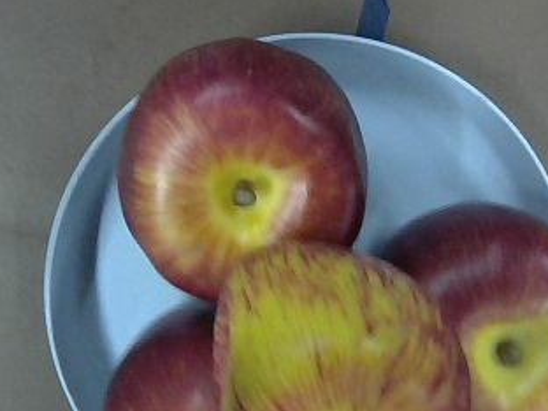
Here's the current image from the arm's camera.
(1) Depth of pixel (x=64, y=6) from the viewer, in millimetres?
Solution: Pixel (x=64, y=6) sits about 282 millimetres away.
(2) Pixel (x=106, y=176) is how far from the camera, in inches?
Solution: It's roughly 11.2 inches from the lens.
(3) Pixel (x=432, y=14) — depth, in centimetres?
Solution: That's 28.4 centimetres.
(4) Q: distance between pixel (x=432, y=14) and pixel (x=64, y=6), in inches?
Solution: Roughly 5.1 inches.
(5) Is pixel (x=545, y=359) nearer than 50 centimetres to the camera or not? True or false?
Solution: True
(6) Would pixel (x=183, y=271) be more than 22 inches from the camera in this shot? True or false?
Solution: False
